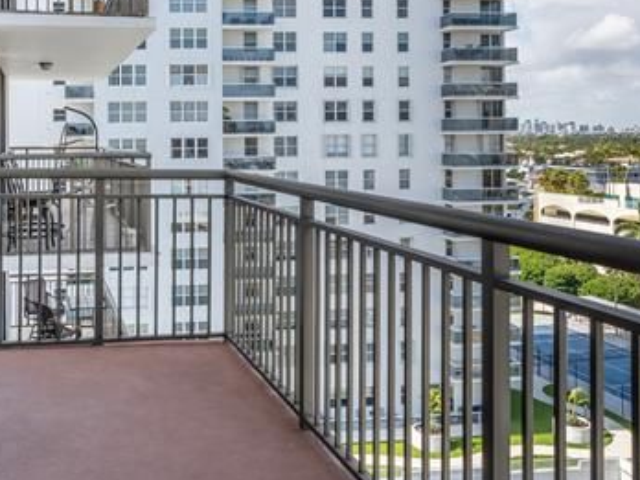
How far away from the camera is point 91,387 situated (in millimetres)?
3463

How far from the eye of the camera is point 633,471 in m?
1.30

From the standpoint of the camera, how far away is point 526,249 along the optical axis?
5.00 ft

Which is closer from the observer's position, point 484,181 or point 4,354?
point 4,354

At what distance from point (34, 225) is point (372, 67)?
78.0ft

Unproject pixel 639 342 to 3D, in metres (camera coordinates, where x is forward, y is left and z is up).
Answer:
(1.31, -0.53, -0.16)

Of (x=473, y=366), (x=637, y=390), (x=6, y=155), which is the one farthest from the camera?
(x=6, y=155)

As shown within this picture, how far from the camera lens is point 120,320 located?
165 inches

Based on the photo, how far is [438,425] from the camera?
2147 millimetres

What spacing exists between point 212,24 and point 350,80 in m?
5.88

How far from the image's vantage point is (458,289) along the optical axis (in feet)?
6.59

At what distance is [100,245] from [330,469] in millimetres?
1994

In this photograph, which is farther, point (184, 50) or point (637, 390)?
point (184, 50)

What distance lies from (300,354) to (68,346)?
1.74m

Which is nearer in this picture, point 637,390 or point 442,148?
point 637,390

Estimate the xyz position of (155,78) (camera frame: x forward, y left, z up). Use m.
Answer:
(26.33, 5.93, 5.83)

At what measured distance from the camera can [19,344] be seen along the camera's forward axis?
4.05 m

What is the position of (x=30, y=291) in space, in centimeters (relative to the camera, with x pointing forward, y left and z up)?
(962, 372, -64)

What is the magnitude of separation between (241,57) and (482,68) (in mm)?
9988

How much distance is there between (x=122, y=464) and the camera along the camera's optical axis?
2.67 meters

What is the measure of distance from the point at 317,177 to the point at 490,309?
2830 centimetres

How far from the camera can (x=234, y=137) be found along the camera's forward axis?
27885mm

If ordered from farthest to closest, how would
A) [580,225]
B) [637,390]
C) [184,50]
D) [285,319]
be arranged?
1. [184,50]
2. [285,319]
3. [580,225]
4. [637,390]
